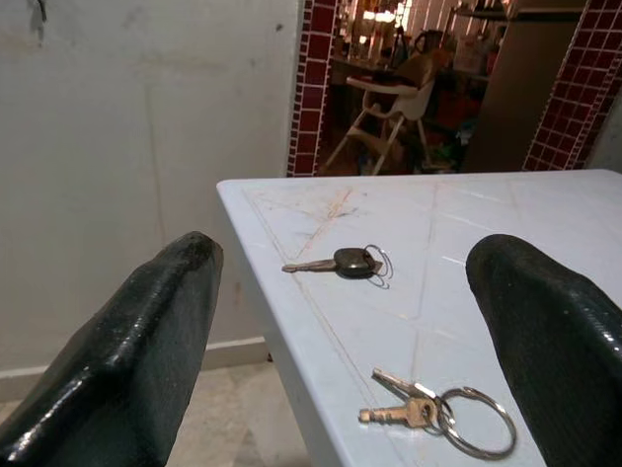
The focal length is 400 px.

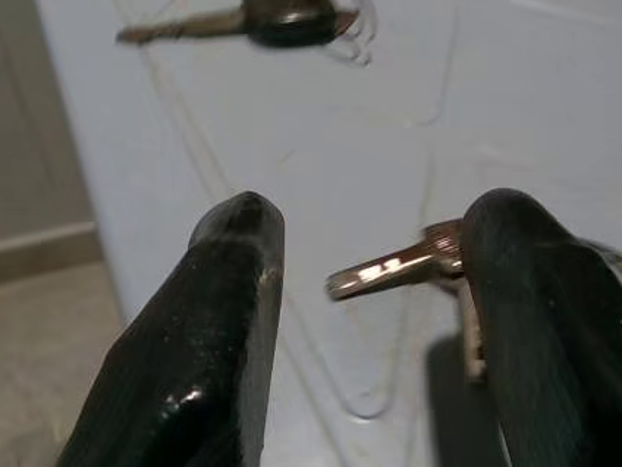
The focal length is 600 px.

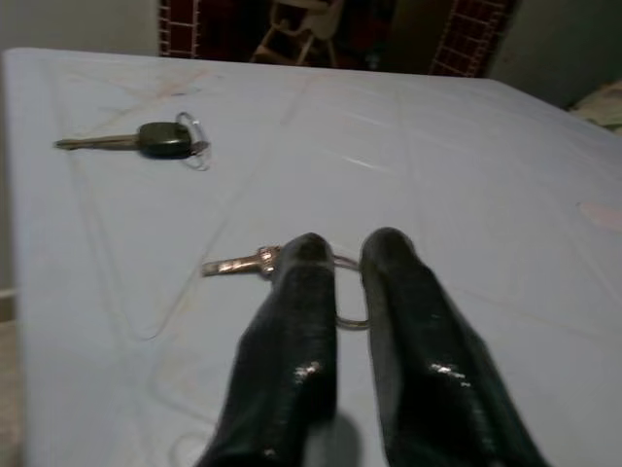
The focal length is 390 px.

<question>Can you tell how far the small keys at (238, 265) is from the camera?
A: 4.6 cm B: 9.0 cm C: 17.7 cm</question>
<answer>C</answer>
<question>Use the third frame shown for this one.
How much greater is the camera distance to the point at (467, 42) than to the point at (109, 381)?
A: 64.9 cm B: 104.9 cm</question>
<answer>B</answer>
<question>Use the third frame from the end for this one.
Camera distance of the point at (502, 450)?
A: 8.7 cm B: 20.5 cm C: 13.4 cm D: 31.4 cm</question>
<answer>B</answer>
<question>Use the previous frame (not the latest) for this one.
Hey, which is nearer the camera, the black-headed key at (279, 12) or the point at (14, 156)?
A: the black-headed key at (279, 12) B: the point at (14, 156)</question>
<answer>A</answer>
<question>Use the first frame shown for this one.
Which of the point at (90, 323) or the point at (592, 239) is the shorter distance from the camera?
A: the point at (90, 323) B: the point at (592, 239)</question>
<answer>A</answer>
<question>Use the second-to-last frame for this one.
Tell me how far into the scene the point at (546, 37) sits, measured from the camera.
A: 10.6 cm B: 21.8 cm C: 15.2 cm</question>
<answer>B</answer>
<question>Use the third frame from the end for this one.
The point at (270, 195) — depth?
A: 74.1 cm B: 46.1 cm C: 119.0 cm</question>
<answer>B</answer>
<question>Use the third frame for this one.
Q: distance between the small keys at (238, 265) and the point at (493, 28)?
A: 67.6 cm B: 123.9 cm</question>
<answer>B</answer>
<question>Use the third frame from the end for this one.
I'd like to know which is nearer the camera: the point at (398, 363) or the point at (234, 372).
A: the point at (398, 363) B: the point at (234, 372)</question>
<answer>A</answer>
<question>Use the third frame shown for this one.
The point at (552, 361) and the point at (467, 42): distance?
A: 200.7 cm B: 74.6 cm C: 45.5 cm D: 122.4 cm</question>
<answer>D</answer>
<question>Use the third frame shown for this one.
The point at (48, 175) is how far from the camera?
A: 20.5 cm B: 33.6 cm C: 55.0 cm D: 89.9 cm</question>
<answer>A</answer>
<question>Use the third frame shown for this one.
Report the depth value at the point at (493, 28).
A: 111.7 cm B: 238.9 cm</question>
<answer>A</answer>
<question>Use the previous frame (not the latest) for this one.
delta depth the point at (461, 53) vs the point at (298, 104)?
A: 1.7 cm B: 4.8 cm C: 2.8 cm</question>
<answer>C</answer>
